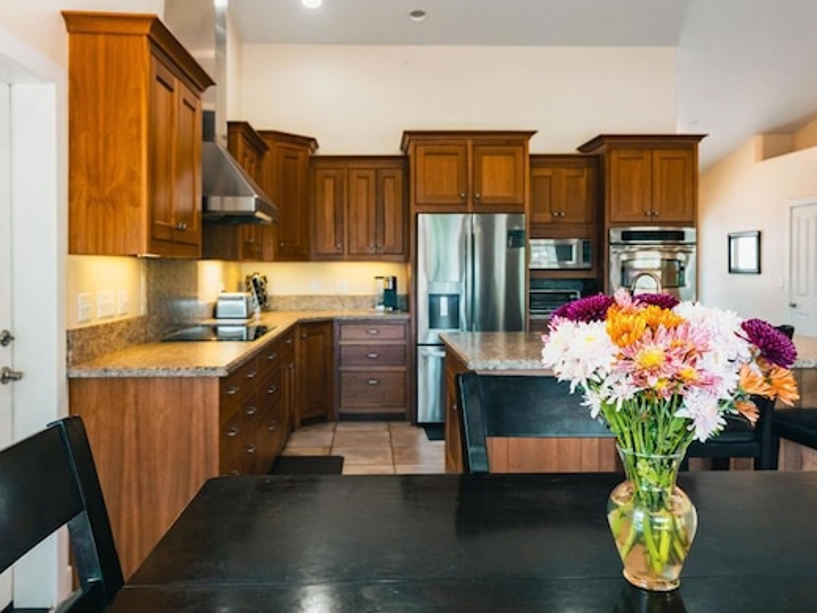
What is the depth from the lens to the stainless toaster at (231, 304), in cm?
430.5
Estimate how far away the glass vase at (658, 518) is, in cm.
84.4
